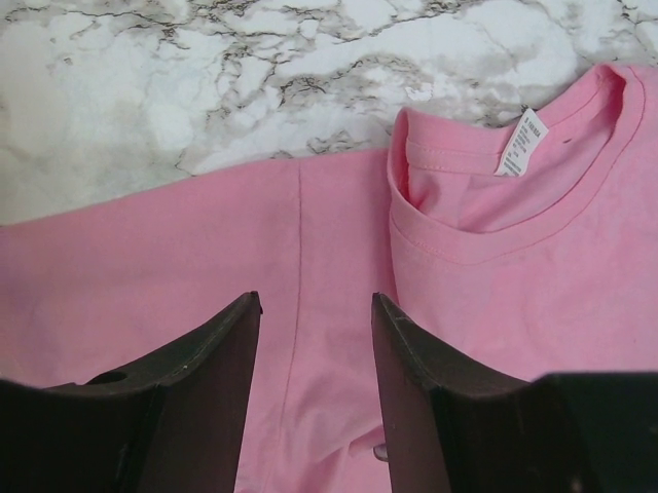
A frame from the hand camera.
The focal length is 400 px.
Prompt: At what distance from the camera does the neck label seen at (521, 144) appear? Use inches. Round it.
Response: 9 in

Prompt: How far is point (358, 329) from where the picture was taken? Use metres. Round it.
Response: 0.24 m

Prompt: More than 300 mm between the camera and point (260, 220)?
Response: no

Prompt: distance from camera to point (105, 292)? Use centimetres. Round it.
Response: 21 cm

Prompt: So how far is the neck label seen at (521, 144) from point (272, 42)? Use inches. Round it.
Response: 6 in

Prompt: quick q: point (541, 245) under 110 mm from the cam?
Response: no

